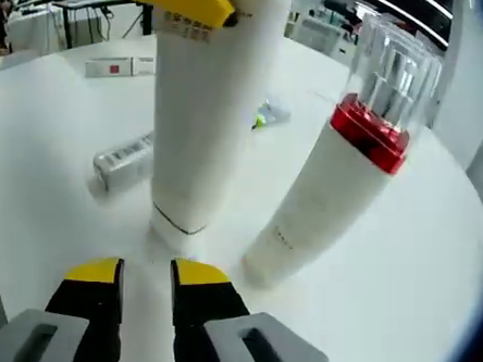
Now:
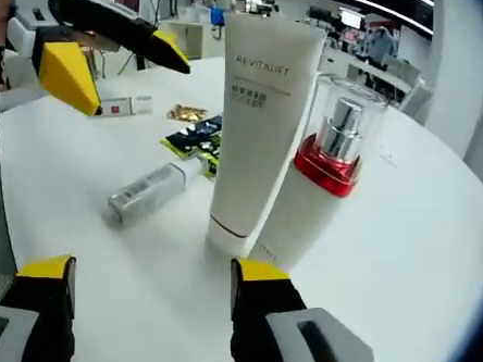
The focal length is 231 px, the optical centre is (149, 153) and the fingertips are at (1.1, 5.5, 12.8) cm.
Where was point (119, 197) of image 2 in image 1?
[106, 158]
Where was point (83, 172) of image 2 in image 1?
[72, 132]
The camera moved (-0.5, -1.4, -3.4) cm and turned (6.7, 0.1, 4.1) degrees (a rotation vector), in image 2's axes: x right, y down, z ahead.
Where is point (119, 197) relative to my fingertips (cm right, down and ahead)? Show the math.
Match in image 1: (106, 158)
Lens distortion: small
With the camera's turn undone = (106, 158) rotated by (-6.7, -0.1, -4.1) degrees = (107, 188)
Parallax in x = 107 - 119 = -12 px
Pixels from centre = 107 - 149 = -42 px
Depth = (focal length * move right - pixels from centre * move ahead) / parallax = (231 * (-0.5) - (-42) * (-3.4)) / (-12) = (-115.5 - 142.8) / (-12) = -258.3 / (-12) = 21.5 cm
Right of the camera = (x - centre x) * depth / focal length = (119 - 149) * 21.5 / 231 = -2.8 cm
Down from the camera = (y - centre y) * depth / focal length = (197 - 153) * 21.5 / 231 = 4.1 cm
Offset = (right, down, depth) - fingertips = (-2.8, 4.1, 21.5) - (1.1, 5.5, 12.8) = (-3.9, -1.4, 8.7) cm
Between the fingers? no
